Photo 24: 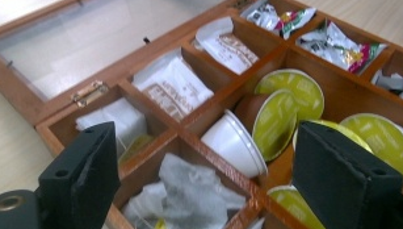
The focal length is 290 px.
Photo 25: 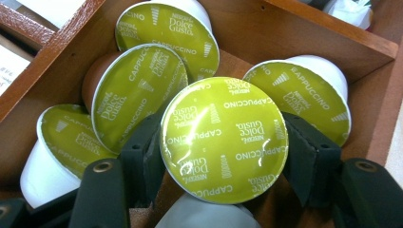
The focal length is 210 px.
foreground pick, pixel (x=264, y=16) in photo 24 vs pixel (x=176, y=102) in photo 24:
pixel (x=176, y=102) in photo 24
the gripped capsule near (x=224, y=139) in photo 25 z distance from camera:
0.073 m
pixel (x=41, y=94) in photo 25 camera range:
0.080 m
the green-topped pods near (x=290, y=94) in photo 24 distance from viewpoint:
0.214 m
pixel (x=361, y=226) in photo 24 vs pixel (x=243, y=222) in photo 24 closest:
pixel (x=361, y=226) in photo 24
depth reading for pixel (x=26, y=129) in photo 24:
0.231 m
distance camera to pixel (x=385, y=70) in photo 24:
0.262 m
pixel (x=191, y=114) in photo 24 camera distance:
0.189 m
